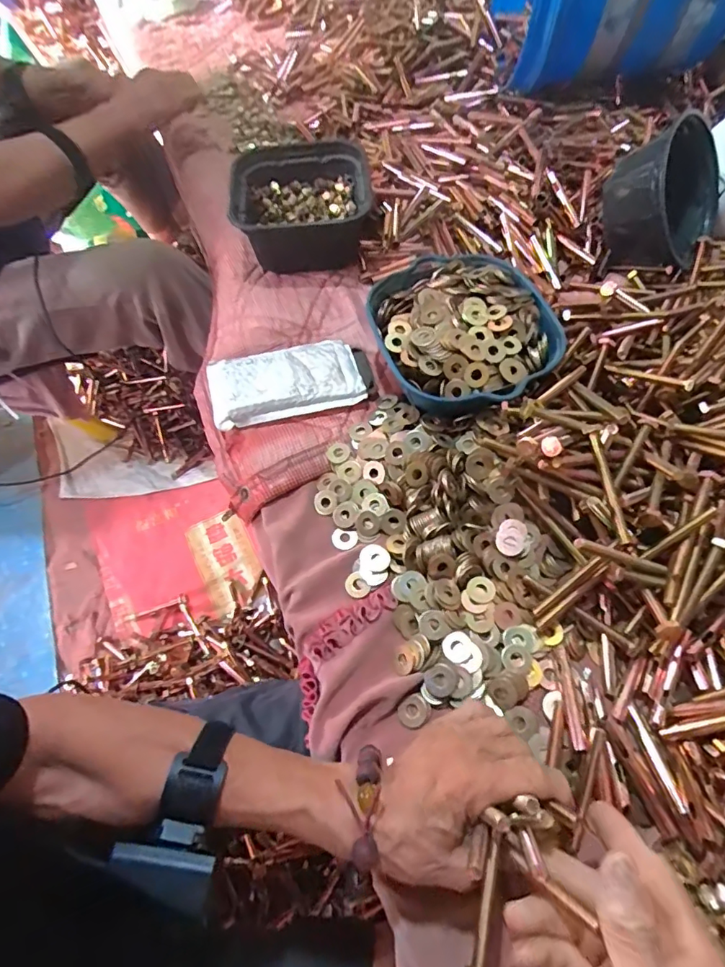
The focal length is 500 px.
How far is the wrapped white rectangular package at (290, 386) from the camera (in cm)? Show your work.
Opposite edges: (210, 398), (370, 367)
True size ~ 18.3 cm
Apparent size = sqrt((370 - 210)**2 + (398 - 367)**2) = 163 px
Distance = focal length * true size / apparent size = 500 * 18.3 / 163 = 56.1 cm
